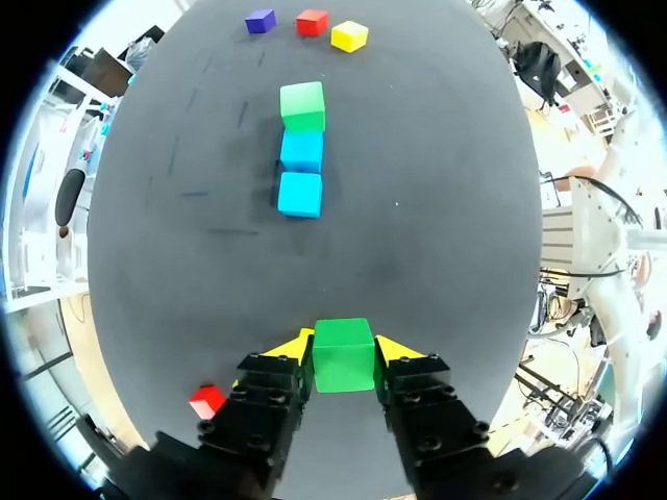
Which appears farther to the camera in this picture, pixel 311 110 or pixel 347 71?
pixel 347 71

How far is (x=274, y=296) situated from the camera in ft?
0.612

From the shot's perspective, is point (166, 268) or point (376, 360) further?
point (166, 268)

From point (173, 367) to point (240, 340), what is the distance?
0.396 ft

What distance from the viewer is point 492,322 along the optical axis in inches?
8.02

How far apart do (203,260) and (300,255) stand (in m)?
0.098

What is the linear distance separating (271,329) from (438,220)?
0.187 metres

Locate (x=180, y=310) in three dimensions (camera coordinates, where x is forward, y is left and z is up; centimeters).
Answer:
(18.0, 17.2, -6.0)

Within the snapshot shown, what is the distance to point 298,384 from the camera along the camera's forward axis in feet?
0.247

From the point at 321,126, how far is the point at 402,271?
0.460 ft

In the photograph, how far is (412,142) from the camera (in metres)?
0.188

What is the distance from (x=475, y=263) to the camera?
0.198 meters

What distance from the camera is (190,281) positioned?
18.0 cm

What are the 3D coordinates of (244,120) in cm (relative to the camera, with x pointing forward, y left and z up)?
(17.6, 10.0, 13.6)

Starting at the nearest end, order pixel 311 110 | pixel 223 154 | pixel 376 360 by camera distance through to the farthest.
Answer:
1. pixel 376 360
2. pixel 311 110
3. pixel 223 154

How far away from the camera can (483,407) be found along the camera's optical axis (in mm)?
213

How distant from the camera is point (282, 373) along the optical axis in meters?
0.070

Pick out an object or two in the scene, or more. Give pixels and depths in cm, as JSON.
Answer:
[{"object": "small green plastic cube", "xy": [344, 358], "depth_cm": 9.7}]
